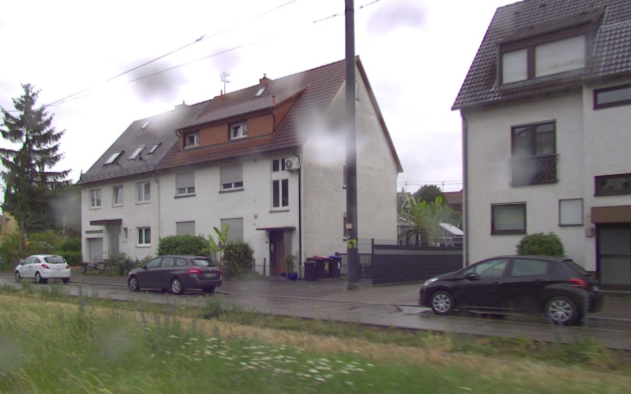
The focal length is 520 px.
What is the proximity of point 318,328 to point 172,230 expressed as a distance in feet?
74.9

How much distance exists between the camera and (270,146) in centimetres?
2677

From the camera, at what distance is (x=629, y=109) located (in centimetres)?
1783

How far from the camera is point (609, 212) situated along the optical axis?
17335 mm

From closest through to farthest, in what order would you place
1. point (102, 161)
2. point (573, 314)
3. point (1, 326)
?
point (1, 326) → point (573, 314) → point (102, 161)

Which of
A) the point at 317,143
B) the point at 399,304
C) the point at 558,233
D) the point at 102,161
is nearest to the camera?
the point at 399,304

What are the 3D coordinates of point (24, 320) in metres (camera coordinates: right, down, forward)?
(-4.96, 2.04, 8.16)

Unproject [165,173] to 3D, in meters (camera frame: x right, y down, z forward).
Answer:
(-9.15, -1.44, 30.88)

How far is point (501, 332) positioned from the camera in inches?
399

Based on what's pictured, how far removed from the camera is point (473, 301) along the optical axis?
12517 mm

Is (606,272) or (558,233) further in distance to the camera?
(558,233)

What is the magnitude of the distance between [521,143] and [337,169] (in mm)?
9914

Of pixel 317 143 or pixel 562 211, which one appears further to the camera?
pixel 317 143

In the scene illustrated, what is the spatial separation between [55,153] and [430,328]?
125ft

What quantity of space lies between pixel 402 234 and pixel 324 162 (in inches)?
390

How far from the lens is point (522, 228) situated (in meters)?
20.0

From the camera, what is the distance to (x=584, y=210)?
1870 cm

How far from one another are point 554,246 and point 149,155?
83.9 ft

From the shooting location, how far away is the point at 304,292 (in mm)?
20253

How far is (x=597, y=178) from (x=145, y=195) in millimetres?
25066

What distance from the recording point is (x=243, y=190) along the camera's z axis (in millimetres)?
27461

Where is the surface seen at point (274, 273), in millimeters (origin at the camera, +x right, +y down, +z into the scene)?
(-2147, 3803, 26148)

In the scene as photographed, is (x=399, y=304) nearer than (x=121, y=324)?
No
